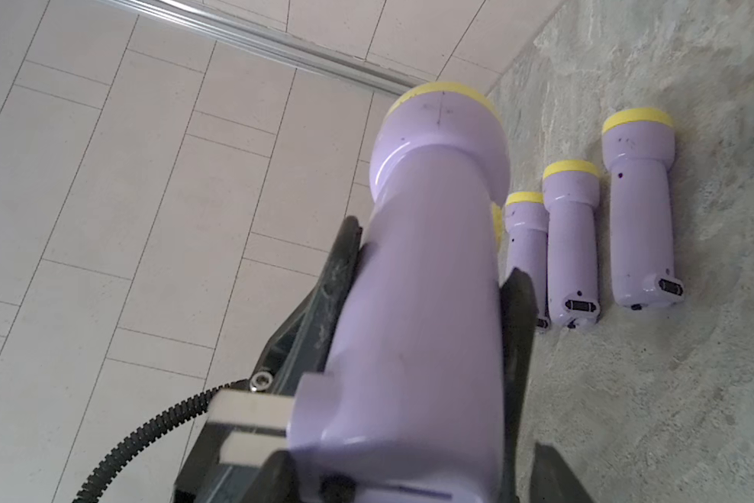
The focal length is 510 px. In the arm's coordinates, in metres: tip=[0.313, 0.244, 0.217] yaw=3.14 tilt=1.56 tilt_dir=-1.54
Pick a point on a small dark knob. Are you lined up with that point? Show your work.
Small dark knob: at (337, 490)
Where the gripper would land, going straight down: (409, 469)
Error right in the image ≈ -0.005 m
Error up in the image ≈ -0.004 m
Image right, in the arm's axes = (cos(yaw), sin(yaw)) = (cos(3.14), sin(3.14)) = (-1.000, 0.002)
Image up, in the arm's axes = (-sin(yaw), cos(yaw)) = (-0.002, -1.000)
Move = error right × image right + error up × image up = -0.005 × (-1.000, 0.002) + (-0.004) × (-0.002, -1.000) = (0.005, 0.004) m
Target = tip + move = (0.313, 0.244) + (0.005, 0.004) = (0.318, 0.248) m
Distance to move = √(0.005² + 0.004²) = 0.006 m
Lined up (within 0.02 m)? 0.006 < 0.02, so yes
